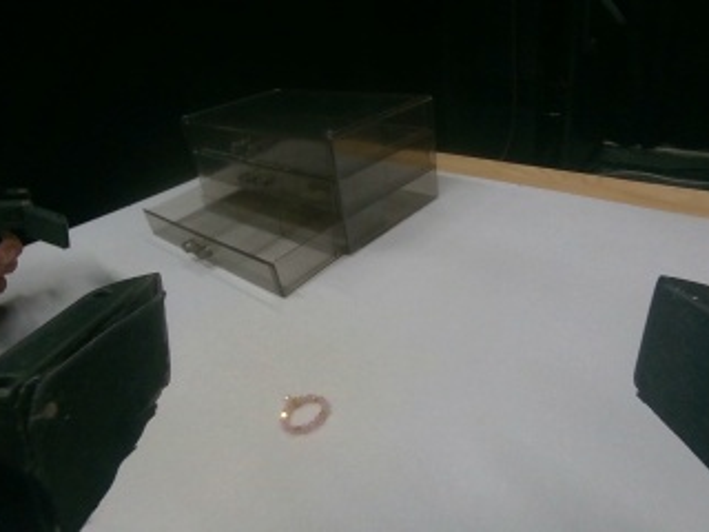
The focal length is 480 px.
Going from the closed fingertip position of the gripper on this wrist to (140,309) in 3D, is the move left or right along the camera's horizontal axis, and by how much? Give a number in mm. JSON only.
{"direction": "left", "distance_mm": 43}

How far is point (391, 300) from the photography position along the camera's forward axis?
1.154 feet

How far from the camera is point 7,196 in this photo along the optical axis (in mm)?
370

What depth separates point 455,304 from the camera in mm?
335

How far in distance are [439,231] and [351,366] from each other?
7.03 inches

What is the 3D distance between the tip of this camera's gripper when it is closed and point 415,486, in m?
0.147

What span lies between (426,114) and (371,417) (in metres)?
0.288

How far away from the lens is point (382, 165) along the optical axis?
0.414 m

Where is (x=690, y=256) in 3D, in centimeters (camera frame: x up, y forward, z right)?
(0.7, 34.1, 23.8)

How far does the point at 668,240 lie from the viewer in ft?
1.185

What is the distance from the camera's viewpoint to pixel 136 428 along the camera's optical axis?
0.078 m

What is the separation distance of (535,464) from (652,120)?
70.41 inches

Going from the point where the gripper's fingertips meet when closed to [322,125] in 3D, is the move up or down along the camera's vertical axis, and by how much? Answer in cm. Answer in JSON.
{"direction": "up", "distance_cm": 12.3}

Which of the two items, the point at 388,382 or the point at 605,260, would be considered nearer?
the point at 388,382

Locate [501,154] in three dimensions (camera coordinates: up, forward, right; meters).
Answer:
(0.365, 1.571, 0.480)

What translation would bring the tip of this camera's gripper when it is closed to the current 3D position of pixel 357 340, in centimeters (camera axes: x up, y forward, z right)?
(-4.2, 20.6, -0.6)

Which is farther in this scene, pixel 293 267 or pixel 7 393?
pixel 293 267

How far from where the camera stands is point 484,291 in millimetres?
344

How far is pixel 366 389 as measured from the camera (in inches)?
11.00

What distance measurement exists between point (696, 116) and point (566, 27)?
575 mm

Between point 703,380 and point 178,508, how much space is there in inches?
9.08

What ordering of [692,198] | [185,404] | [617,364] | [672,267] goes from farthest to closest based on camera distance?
[692,198] > [672,267] > [185,404] > [617,364]

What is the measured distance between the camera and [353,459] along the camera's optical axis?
24.0cm

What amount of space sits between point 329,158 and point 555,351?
214 mm

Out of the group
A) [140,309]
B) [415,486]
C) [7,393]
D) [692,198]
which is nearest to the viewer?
[7,393]

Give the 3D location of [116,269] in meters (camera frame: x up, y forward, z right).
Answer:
(-0.003, 0.460, -0.229)
